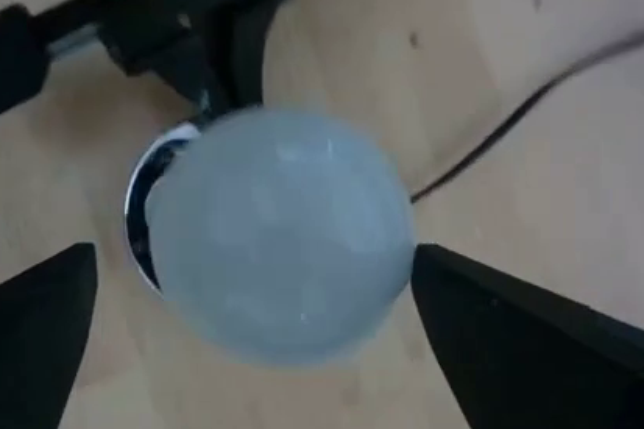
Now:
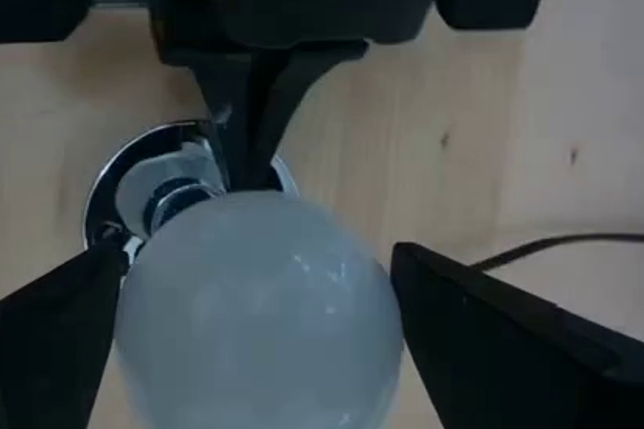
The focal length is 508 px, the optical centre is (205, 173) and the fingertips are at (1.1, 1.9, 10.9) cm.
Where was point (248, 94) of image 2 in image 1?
[214, 69]
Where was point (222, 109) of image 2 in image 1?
[201, 96]
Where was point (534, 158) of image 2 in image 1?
[501, 18]
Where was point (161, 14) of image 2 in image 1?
[113, 40]
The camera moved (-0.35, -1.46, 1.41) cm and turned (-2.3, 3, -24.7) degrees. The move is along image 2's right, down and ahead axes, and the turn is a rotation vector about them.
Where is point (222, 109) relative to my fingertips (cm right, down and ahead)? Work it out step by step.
Same point in image 1: (201, 96)
Lens distortion: small
Without the rotation = (201, 96) rotated by (2.3, -3, 24.7) degrees = (212, 75)
Disparity in y = 75 − 109 = -34 px
Pixels from centre = 75 − 173 = -98 px
Depth = (focal length × move down − pixels from centre × move ahead) ÷ disparity = (508 × (-1.46) − (-98) × 1.41) ÷ (-34) = (-741.68 − (-138.18)) ÷ (-34) = -603.5 ÷ (-34) = 17.8 cm
Right of the camera = (x − centre x) × depth ÷ focal length = (222 − 205) × 17.8 ÷ 508 = 0.6 cm
Down from the camera = (y − centre y) × depth ÷ focal length = (109 − 173) × 17.8 ÷ 508 = -2.2 cm
Offset = (right, down, depth) − fingertips = (0.6, -2.2, 17.8) − (1.1, 1.9, 10.9) = (-0.5, -4.1, 6.9) cm
If I closed now, would that point be between the fingertips? no
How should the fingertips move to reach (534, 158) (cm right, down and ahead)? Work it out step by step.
Same point in image 1: (501, 18)
Lens distortion: small
Without the rotation = (501, 18) rotated by (2.3, -3, 24.7) degrees = (510, 131)
Disparity in y = 131 − 158 = -27 px
Pixels from centre = 131 − 173 = -42 px
Depth = (focal length × move down − pixels from centre × move ahead) ÷ disparity = (508 × (-1.46) − (-42) × 1.41) ÷ (-27) = (-741.68 − (-59.22)) ÷ (-27) = -682.46 ÷ (-27) = 25.3 cm
Right of the camera ≈ 16.6 cm
Down from the camera ≈ -0.8 cm
Offset = (right, down, depth) − fingertips = (16.6, -0.8, 25.3) − (1.1, 1.9, 10.9) = (15.5, -2.7, 14.4) cm
If I closed now, would that point be between the fingertips? no
